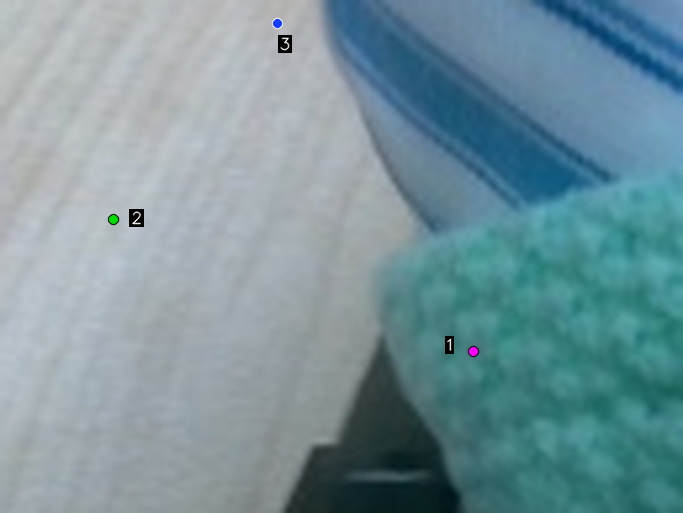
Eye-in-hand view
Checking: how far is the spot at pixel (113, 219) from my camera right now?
~14.8 cm
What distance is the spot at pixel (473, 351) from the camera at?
~7.1 cm
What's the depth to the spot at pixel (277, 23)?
~15.6 cm
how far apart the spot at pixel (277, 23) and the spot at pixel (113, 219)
~3.3 cm
